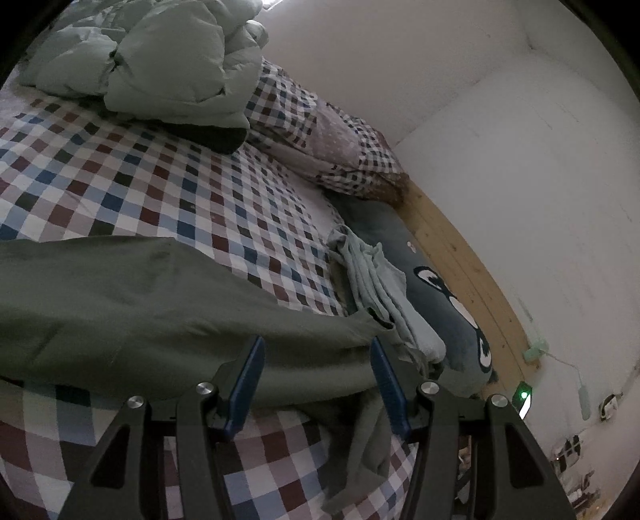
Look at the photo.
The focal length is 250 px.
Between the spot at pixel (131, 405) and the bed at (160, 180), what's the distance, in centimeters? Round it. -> Best guess: 32 cm.
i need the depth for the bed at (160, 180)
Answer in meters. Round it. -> That's 0.27 m.
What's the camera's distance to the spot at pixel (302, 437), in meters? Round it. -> I'd estimate 0.19 m.
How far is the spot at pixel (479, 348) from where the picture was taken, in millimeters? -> Estimated at 641 mm.
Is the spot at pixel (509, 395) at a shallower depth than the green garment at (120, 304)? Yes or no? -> No
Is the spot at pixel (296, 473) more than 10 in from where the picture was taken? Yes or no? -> No
